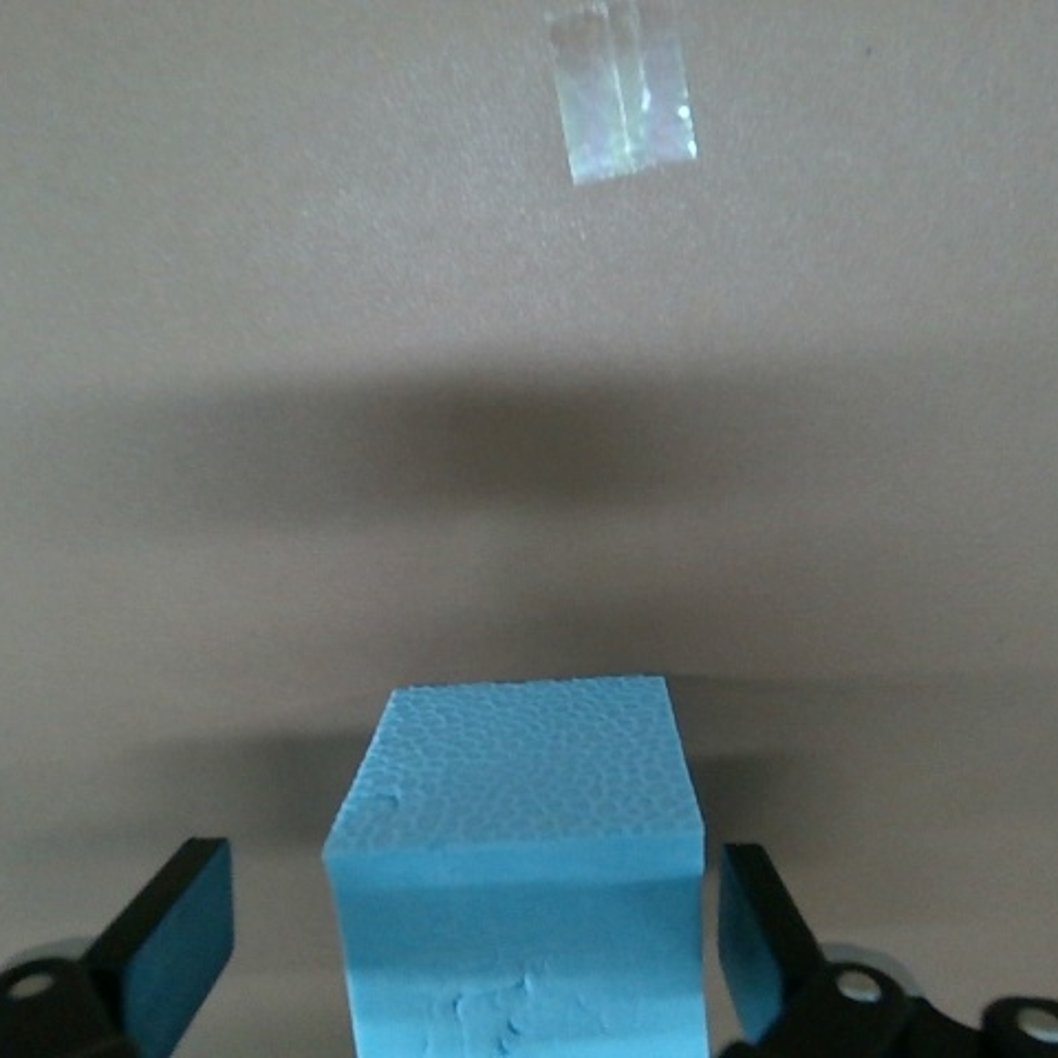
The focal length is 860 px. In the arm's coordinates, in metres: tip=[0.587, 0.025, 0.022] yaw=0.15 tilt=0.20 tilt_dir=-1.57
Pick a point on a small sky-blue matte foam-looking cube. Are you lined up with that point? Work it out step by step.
Small sky-blue matte foam-looking cube: pixel (516, 847)
Where the gripper would land: (477, 861)
Offset right in the image ≈ 0.010 m
Offset up in the image ≈ 0.027 m
Image right, in the arm's axes = (cos(yaw), sin(yaw)) = (cos(0.15), sin(0.15)) = (0.989, 0.149)
Image up, in the arm's axes = (-sin(yaw), cos(yaw)) = (-0.149, 0.989)
Move = offset right × image right + offset up × image up = 0.010 × (0.989, 0.149) + 0.027 × (-0.149, 0.989) = (0.006, 0.028) m
Goal = tip + move = (0.587, 0.025) + (0.006, 0.028) = (0.593, 0.053) m
Length of the move = √(0.006² + 0.028²) = 0.029 m
Lined up (within 0.02 m)? 0.029 ≥ 0.02, so no
